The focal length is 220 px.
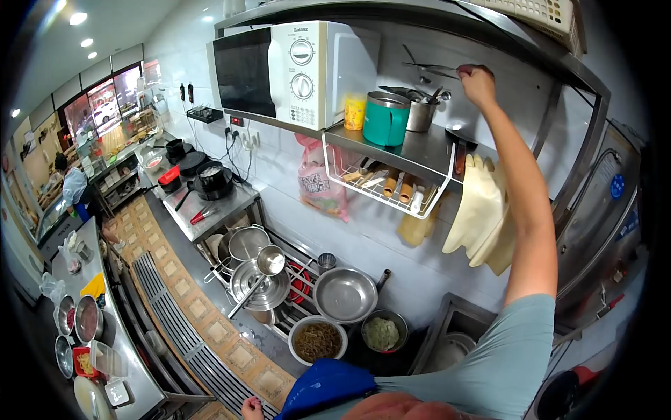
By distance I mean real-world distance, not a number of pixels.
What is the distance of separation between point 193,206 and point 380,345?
1593 mm

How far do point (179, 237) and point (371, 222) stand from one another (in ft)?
7.006

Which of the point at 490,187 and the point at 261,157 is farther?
the point at 261,157

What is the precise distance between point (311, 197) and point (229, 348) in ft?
4.381

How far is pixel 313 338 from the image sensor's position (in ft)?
3.112

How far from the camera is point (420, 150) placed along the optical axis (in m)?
0.459

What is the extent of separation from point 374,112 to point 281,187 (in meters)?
0.975

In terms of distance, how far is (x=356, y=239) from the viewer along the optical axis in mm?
1122

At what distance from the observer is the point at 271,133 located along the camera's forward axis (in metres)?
1.045

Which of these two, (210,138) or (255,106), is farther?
(210,138)

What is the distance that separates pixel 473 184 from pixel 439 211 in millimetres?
438

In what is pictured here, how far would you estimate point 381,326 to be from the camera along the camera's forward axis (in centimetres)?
128.2

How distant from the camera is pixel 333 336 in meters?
0.982

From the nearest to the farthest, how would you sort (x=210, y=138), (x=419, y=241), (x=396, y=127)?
(x=396, y=127), (x=419, y=241), (x=210, y=138)

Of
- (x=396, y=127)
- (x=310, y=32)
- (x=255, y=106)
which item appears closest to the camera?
(x=310, y=32)

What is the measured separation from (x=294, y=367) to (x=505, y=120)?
68.55 inches

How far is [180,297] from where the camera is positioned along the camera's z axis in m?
1.426

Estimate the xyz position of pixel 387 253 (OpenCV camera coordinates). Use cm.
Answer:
(30.8, 28.6, 102.9)

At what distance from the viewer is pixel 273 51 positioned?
0.374 m

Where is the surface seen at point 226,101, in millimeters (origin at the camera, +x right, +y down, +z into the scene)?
(-665, -631, 1212)

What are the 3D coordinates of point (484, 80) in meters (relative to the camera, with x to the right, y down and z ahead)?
(0.309, -0.229, 0.289)

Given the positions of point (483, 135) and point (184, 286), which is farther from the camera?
point (184, 286)

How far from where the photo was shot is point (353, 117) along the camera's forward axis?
0.484m
